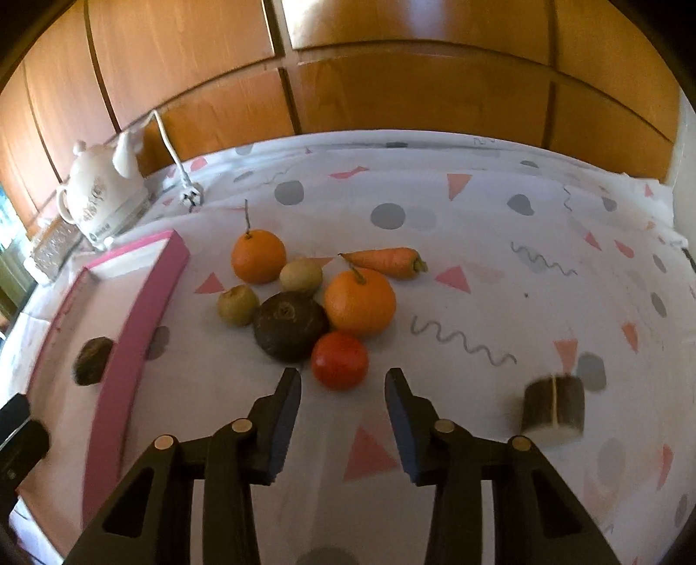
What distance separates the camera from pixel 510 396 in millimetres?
116

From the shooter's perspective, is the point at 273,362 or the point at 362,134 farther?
the point at 362,134

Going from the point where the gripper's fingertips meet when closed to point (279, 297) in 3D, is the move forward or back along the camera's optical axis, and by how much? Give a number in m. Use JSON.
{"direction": "forward", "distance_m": 0.022}

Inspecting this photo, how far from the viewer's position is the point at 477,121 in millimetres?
276

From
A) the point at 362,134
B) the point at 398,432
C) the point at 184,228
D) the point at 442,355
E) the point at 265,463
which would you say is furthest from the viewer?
the point at 362,134

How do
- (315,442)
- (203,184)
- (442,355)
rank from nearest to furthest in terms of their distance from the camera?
(315,442) → (442,355) → (203,184)

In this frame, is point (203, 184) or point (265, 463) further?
point (203, 184)

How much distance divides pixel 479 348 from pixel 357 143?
12.22 inches

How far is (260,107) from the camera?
30.5 centimetres

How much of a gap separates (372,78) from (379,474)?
16.04 inches

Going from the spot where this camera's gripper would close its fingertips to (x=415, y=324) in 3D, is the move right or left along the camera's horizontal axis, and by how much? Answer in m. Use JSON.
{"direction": "right", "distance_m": 0.042}

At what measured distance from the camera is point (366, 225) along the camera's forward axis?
0.711 ft

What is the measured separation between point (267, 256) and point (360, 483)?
0.146 metres

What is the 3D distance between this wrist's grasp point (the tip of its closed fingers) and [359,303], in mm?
37

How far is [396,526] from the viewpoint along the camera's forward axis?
3.37 inches

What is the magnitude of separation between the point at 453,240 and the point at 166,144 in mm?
347

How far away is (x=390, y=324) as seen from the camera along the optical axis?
0.156 metres

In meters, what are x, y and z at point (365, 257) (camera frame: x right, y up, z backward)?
(0.016, 0.032, -0.183)

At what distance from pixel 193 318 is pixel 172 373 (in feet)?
0.147

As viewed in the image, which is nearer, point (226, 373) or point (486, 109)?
point (226, 373)

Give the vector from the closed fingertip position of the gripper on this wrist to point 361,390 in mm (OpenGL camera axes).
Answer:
(9, -9, -3)

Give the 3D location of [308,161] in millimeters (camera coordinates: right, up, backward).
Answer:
(-42, 179, -303)

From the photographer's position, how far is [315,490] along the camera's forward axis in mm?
101

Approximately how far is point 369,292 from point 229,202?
0.207 m

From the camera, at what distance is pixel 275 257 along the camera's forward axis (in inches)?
6.98

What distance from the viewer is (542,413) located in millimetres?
85

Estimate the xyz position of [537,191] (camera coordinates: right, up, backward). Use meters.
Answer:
(0.198, 0.113, -0.200)
